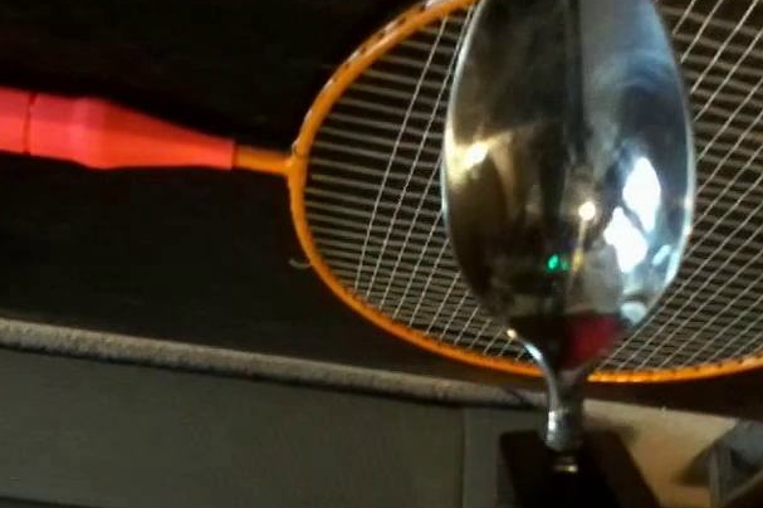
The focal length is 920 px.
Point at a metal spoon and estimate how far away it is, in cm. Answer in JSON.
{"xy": [568, 138], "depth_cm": 14.9}
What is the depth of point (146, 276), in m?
0.476
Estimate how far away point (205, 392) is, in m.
1.210
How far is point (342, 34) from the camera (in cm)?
31.9
